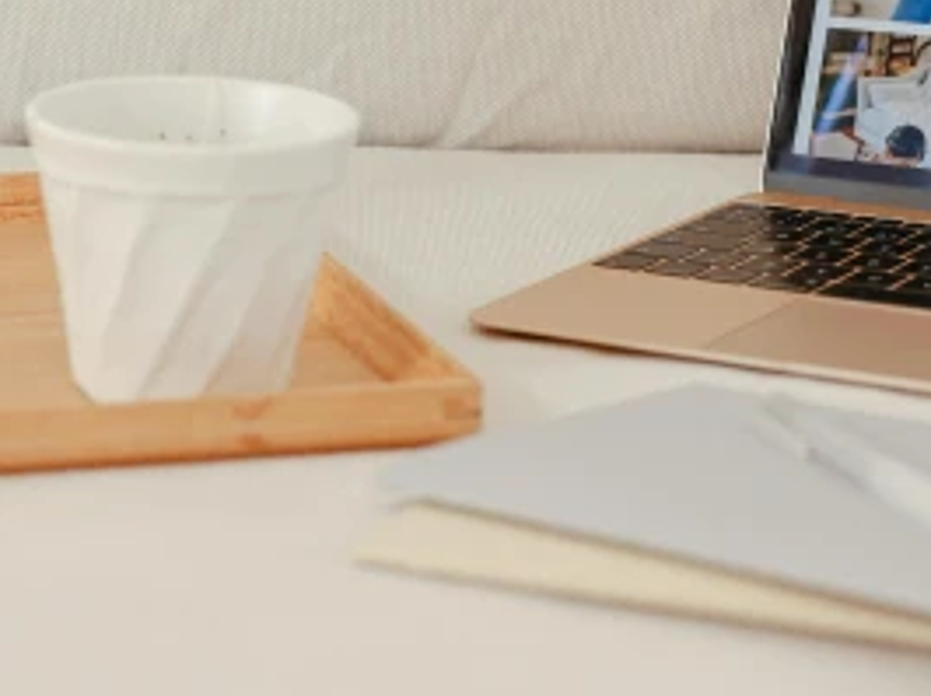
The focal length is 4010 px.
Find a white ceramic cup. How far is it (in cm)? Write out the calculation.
Position in the image: (187, 225)
Opposite edges: (159, 396), (211, 78)
Size in pixels = sqrt((211 - 159)**2 + (396 - 78)**2) = 322 px
Real size ~ 9.0 cm
Depth = focal length * real size / size in pixels = 4010 * 9.0 / 322 = 112.1 cm
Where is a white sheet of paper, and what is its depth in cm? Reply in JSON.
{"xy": [778, 603], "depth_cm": 99.8}
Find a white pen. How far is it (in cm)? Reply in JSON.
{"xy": [880, 473], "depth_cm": 103.5}
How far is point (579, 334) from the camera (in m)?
1.229
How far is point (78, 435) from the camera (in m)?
1.109
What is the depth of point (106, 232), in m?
1.112
